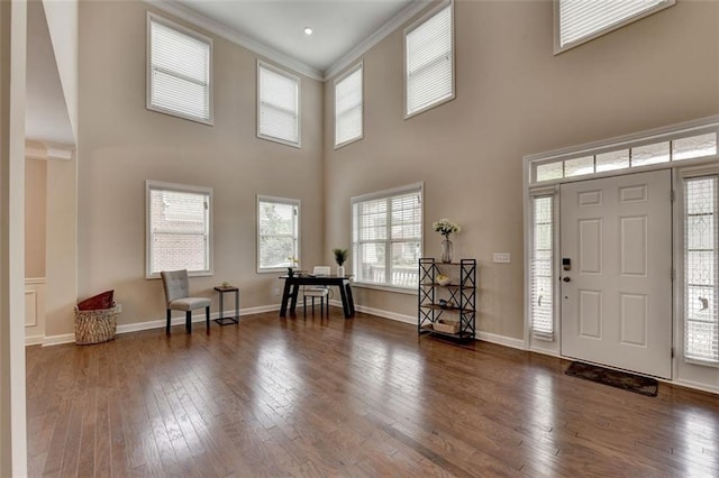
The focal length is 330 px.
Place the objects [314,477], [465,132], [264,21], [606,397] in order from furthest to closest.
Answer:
[264,21]
[465,132]
[606,397]
[314,477]

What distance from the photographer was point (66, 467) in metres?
1.93

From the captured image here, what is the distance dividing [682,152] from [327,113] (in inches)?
238

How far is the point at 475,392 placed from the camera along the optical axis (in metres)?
2.92

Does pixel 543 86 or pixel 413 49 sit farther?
pixel 413 49

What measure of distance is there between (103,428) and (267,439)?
1.22m

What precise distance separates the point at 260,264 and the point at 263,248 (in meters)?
0.32

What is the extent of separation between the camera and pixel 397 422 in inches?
95.4

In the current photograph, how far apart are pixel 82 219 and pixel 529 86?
623cm

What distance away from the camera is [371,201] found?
6.34 m

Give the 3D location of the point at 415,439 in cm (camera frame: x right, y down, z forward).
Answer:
(37, 135, 221)

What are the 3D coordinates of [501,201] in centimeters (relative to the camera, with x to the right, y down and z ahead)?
(188, -50, 433)

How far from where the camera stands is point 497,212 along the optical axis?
4371 millimetres

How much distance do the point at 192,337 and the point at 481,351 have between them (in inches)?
155

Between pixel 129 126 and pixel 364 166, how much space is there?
153 inches

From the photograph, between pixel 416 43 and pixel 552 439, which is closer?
pixel 552 439

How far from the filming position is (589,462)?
1.98 meters

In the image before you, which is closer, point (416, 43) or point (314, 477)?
point (314, 477)

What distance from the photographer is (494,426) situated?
7.73 ft

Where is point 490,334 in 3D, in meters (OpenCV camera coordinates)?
(1.76, 1.29, 4.42)

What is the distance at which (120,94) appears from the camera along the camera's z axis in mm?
4953

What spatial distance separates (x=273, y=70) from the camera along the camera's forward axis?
6656 millimetres

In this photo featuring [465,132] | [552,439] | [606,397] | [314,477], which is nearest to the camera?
[314,477]
